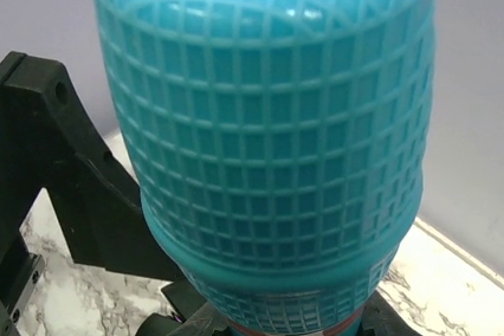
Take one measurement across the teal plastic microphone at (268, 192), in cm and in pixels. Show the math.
Physical size ≈ 4.4 cm
Endpoints: (141, 192), (421, 192)
Size in the image = 421 - 141 = 280 px
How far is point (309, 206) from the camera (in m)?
0.06
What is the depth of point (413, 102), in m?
0.06
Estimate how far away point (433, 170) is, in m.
0.50
